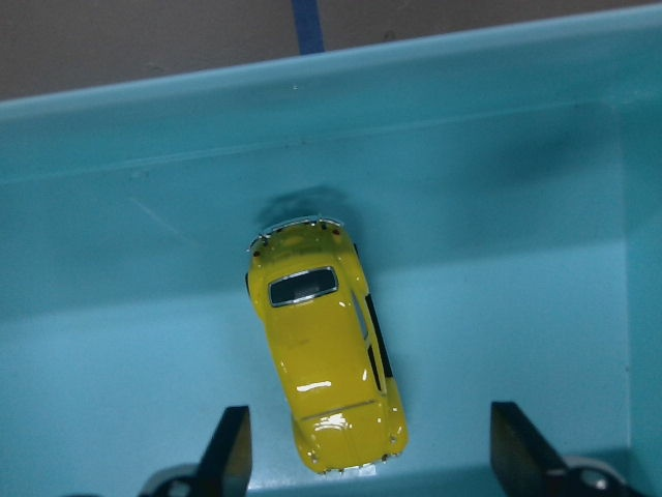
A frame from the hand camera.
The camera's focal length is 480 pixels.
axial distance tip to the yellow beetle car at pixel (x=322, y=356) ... 2 centimetres.
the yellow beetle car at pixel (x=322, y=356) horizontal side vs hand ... Left.
